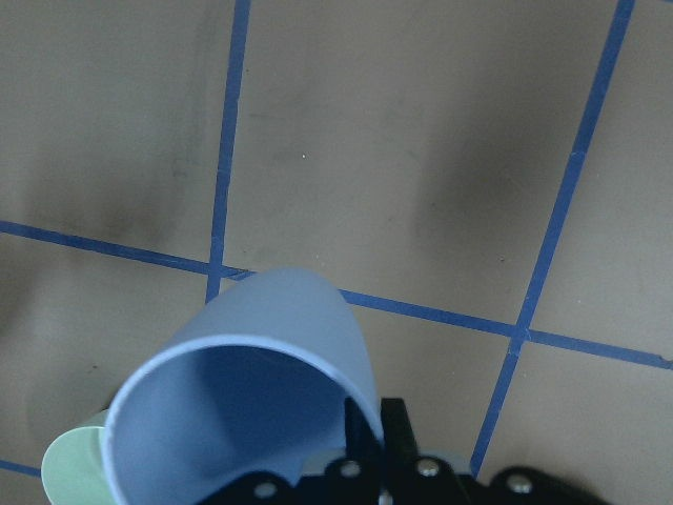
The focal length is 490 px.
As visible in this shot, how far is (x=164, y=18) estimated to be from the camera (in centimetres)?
32.4

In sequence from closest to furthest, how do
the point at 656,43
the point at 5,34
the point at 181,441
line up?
the point at 181,441 < the point at 656,43 < the point at 5,34

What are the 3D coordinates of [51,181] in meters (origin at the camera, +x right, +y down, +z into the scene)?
(-0.216, -0.053, 0.367)

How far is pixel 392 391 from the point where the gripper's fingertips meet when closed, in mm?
241

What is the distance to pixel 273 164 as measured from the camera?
1.138 feet

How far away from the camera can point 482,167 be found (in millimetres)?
334

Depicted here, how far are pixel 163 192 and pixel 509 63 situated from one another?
25.5 cm

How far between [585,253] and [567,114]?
9.8 centimetres

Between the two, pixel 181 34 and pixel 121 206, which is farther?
pixel 121 206

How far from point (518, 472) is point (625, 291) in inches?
11.64

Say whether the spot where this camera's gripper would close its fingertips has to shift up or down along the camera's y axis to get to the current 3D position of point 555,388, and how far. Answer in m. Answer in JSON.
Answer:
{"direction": "down", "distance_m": 0.048}

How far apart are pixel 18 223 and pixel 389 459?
0.375 meters

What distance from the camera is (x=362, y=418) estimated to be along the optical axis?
14.1 cm

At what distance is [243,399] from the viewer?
0.204 metres

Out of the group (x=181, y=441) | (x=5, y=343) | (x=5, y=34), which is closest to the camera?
(x=181, y=441)

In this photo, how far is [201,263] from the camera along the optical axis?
0.375 meters

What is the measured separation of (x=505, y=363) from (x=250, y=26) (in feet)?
0.996

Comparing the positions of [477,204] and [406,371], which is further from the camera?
[406,371]

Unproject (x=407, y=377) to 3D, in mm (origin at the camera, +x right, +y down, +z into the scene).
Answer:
(54, 99, 388)

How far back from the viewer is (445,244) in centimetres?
35.3

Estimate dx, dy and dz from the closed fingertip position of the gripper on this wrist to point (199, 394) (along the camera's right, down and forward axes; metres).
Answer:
(-0.065, -0.004, 0.027)

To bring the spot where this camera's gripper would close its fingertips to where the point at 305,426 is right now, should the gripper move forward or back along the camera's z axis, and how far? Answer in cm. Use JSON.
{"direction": "forward", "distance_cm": 3.7}

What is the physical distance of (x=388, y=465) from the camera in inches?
4.76

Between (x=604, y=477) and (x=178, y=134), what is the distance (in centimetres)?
42.9

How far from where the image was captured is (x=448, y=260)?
1.168 feet

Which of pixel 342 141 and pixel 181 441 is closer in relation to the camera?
pixel 181 441

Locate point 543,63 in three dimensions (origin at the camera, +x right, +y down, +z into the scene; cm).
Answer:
(13.0, -12.0, 31.1)
